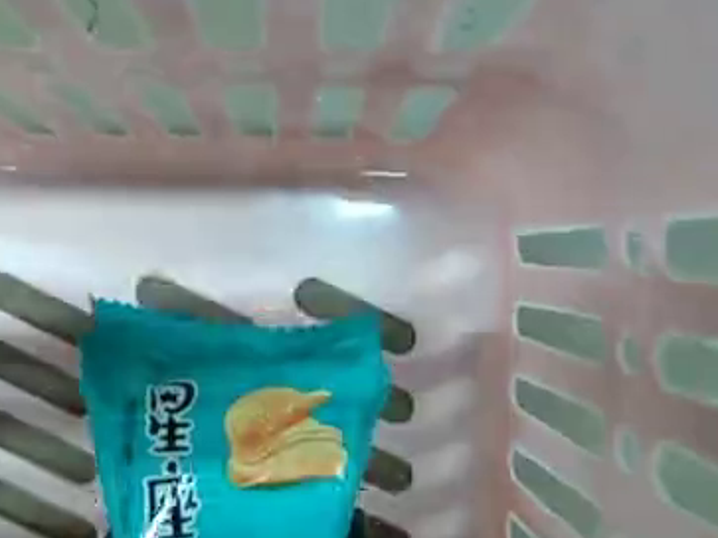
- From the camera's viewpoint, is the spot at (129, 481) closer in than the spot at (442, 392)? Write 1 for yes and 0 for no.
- 1
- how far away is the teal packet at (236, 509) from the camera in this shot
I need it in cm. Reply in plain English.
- Depth: 12.6 cm.
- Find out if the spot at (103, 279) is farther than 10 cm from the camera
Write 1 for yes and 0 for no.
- 1
